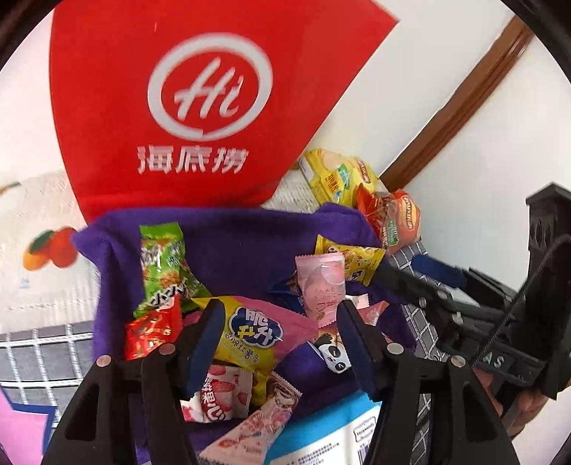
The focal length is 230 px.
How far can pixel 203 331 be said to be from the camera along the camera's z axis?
0.272 ft

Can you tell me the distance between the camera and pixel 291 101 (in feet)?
0.521

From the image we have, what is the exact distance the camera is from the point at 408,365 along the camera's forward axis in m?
0.061

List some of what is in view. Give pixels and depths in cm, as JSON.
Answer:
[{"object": "red paper bag", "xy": [195, 98], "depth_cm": 12.4}, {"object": "long pink wrapper", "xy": [255, 430], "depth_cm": 11.0}, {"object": "purple felt bin", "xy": [229, 247], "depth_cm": 24.0}, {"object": "blue-and-white pack", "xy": [328, 434], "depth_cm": 12.1}]

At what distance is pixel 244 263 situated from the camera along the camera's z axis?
0.786ft

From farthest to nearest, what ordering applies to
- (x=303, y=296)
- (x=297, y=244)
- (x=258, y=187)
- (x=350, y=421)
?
(x=297, y=244) > (x=258, y=187) > (x=303, y=296) > (x=350, y=421)

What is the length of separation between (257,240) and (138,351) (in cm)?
17.4

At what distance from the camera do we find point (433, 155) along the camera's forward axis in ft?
1.696

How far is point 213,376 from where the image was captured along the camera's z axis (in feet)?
0.446

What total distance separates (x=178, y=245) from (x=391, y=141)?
0.540 meters

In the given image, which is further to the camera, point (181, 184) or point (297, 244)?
point (297, 244)

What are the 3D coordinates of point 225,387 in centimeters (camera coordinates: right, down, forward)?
(-4.5, 11.5, 13.8)

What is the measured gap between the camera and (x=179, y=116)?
0.131 meters

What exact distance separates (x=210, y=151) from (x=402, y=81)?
0.393 m

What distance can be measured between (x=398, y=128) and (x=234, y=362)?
0.559 m

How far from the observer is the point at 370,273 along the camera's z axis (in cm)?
27.7

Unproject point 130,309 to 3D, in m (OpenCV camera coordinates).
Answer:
(-0.132, 0.063, 0.154)

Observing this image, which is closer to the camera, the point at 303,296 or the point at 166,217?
the point at 166,217
